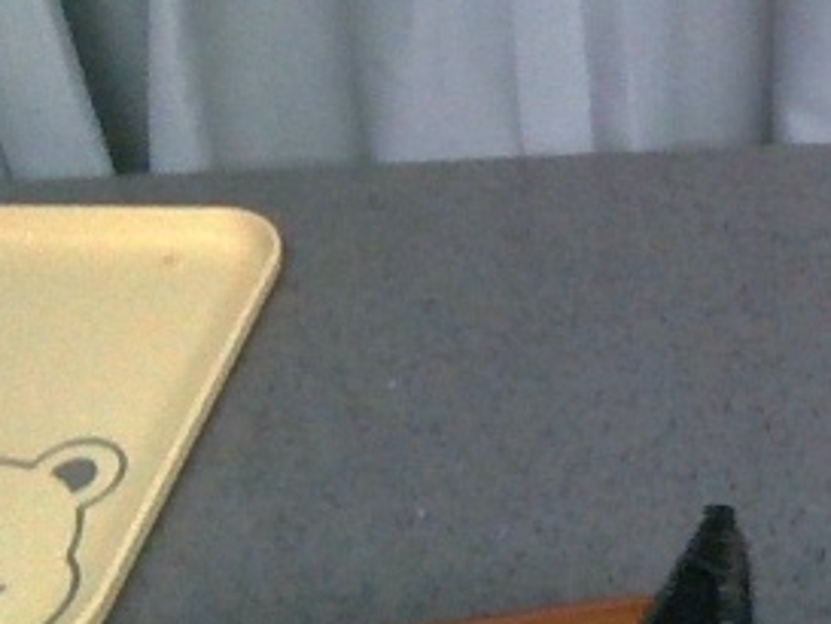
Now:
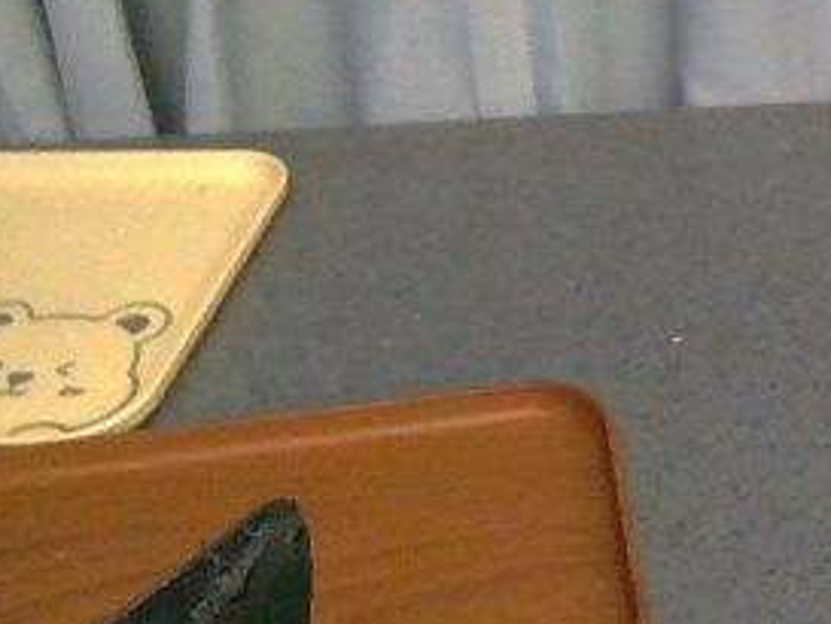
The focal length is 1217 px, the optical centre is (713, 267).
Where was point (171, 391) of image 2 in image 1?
[127, 588]
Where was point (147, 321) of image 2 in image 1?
[95, 470]
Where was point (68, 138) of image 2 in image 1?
[0, 176]
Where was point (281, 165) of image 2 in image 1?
[272, 230]
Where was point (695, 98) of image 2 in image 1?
[794, 132]
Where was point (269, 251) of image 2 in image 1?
[259, 355]
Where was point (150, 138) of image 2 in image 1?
[104, 179]
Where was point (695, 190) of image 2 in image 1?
[809, 267]
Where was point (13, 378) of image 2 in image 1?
out of view
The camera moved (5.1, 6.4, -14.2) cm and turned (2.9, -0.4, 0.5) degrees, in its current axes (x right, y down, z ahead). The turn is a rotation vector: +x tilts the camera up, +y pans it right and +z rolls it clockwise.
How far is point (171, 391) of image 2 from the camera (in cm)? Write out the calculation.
Same point in image 1: (127, 588)
Lens distortion: small
With the camera's turn undone = (127, 588) rotated by (-2.9, 0.4, -0.5) degrees = (132, 659)
Disparity in y = 659 - 391 = 268 px
Pixels from centre = 659 - 267 = 392 px
Depth = (focal length * move down - pixels from centre * move ahead) / disparity = (1217 * 6.4 - 392 * (-14.2)) / 268 = (7788.8 - (-5566.4)) / 268 = 13355.2 / 268 = 49.8 cm
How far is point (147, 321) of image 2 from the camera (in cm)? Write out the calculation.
Same point in image 1: (95, 470)
Lens distortion: small
With the camera's turn undone = (95, 470) rotated by (-2.9, 0.4, -0.5) degrees = (102, 538)
Disparity in y = 538 - 321 = 217 px
Pixels from centre = 538 - 267 = 271 px
Depth = (focal length * move down - pixels from centre * move ahead) / disparity = (1217 * 6.4 - 271 * (-14.2)) / 217 = (7788.8 - (-3848.2)) / 217 = 11637 / 217 = 53.6 cm
